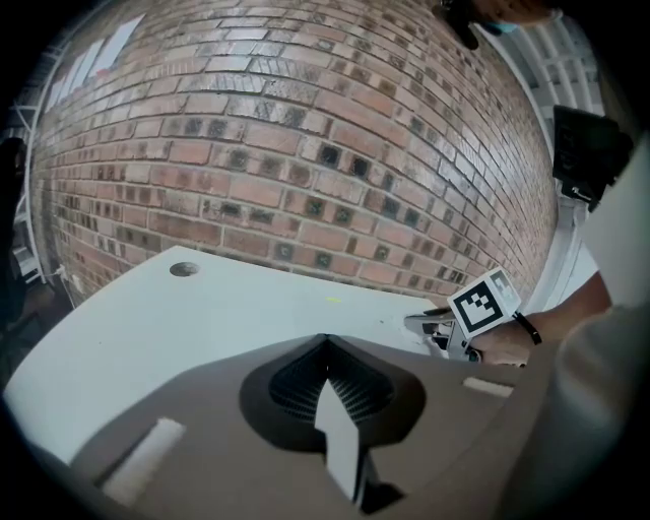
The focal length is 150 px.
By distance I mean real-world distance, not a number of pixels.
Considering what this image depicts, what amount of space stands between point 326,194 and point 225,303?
0.293m

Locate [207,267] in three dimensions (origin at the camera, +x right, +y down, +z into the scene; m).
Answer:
(-0.240, 0.016, 0.270)

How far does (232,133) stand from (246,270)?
30.7 cm

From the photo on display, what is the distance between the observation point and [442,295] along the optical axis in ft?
1.738

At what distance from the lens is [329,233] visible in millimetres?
365

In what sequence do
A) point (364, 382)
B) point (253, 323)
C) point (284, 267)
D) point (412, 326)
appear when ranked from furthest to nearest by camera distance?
point (284, 267)
point (412, 326)
point (253, 323)
point (364, 382)

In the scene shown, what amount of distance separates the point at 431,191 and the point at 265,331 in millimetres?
513

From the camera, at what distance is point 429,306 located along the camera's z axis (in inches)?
17.59

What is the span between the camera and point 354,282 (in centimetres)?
43.0

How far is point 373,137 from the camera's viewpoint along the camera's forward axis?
294mm

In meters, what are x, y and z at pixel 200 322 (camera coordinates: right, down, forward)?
(-0.162, 0.082, 0.160)

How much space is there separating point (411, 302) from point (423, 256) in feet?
0.491

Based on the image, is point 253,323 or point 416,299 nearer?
point 253,323

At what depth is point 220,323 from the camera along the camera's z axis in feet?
0.569

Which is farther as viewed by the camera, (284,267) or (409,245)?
(409,245)

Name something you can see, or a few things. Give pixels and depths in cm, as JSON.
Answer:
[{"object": "brick wall", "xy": [305, 151], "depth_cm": 28.8}]

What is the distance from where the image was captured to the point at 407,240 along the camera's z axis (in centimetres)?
40.8

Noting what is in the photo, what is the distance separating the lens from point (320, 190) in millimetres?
324
